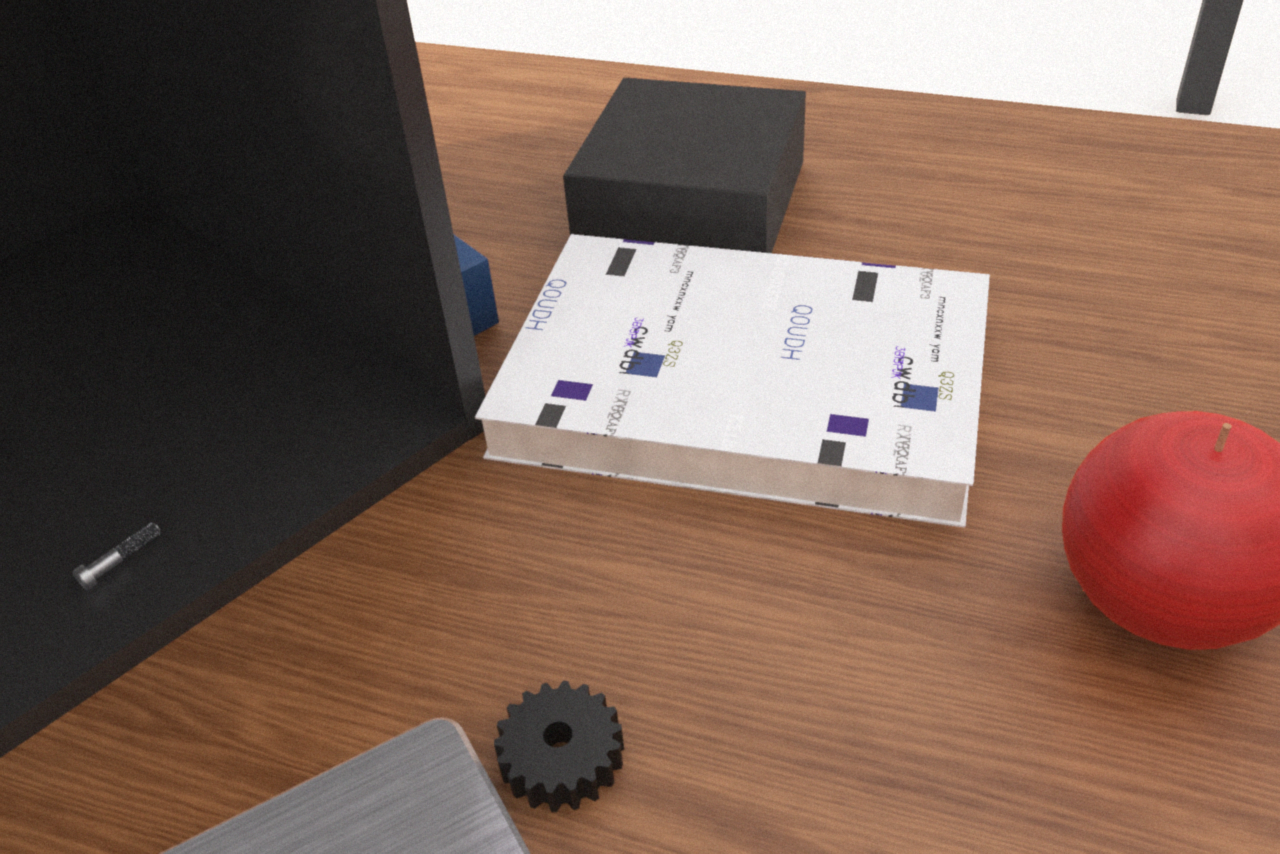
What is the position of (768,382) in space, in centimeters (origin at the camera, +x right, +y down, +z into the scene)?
(5.3, -1.8, 48.9)

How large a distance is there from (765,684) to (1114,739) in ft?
0.374

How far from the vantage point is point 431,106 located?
0.735 metres

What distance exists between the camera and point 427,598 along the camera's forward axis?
0.446m

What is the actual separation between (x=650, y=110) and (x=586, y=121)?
9.5 centimetres

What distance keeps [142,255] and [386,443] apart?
212 millimetres

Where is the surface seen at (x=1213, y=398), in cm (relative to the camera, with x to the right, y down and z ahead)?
(24.2, -1.2, 50.0)

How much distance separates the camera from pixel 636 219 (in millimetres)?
587

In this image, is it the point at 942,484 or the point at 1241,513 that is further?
the point at 942,484

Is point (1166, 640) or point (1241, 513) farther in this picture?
point (1166, 640)

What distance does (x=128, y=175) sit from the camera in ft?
2.118

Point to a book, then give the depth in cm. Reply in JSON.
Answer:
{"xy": [750, 377], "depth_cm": 49.2}

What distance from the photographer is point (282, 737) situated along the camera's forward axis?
40.5cm

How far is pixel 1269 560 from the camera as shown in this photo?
36.2 cm

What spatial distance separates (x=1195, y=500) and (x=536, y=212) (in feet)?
1.248

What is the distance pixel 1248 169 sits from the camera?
0.627 m

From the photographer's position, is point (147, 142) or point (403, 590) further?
point (147, 142)

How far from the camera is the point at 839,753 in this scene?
38.8 centimetres

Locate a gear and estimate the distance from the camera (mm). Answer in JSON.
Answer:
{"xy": [565, 763], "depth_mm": 377}
